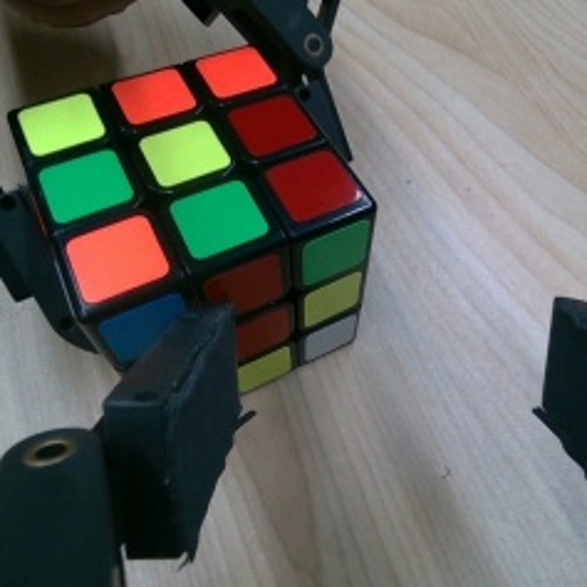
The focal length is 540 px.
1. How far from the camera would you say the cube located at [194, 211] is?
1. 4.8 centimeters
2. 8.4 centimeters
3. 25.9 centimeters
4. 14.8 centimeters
2. 8.4 centimeters
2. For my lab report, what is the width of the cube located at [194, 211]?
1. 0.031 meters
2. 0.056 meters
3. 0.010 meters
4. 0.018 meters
2. 0.056 meters
